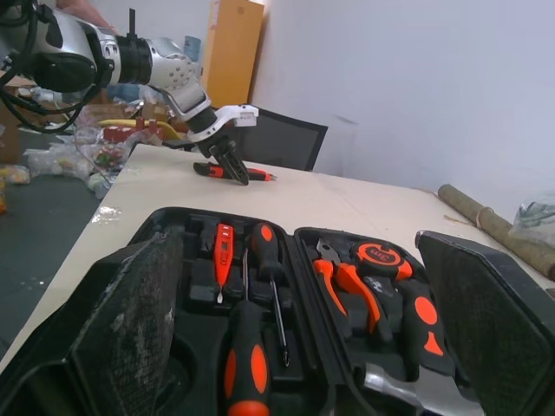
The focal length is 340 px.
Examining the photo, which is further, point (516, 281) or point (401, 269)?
point (401, 269)

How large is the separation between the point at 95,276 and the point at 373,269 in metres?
0.32

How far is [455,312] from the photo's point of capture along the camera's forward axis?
7.9cm

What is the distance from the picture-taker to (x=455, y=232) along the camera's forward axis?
0.63 meters

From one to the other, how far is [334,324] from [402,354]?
0.06 metres

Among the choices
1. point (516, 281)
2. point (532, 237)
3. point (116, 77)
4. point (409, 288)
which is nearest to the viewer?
point (516, 281)

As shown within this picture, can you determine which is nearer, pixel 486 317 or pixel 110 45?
pixel 486 317

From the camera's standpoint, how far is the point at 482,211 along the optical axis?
2.268 ft

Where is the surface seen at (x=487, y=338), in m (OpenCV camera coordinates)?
(0.042, 0.026, 0.067)

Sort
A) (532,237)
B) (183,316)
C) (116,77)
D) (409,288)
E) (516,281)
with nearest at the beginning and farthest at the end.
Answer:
(516,281), (183,316), (409,288), (116,77), (532,237)

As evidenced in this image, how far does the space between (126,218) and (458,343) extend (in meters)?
0.38

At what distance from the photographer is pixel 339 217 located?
0.56 meters

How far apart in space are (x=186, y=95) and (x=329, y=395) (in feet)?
1.42

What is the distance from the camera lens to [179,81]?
1.546 feet

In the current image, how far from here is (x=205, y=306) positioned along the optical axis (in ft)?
0.83

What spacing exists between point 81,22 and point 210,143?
0.23m

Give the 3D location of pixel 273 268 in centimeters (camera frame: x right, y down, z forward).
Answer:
(-0.4, 5.4, 30.8)

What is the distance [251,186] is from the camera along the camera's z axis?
586 millimetres

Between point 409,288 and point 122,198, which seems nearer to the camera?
point 409,288

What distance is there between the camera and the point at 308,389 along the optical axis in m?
0.21

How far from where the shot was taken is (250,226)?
38.4 centimetres

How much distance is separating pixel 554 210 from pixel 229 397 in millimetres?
594

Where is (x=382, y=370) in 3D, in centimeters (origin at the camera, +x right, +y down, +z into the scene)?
(7.1, 11.0, 22.8)
